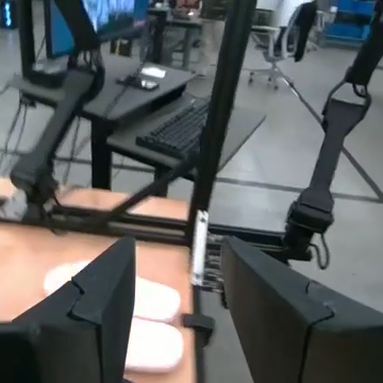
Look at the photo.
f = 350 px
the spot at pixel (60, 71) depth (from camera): 1076 millimeters.
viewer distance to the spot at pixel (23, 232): 735 millimeters.
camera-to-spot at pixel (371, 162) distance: 3491 millimeters.
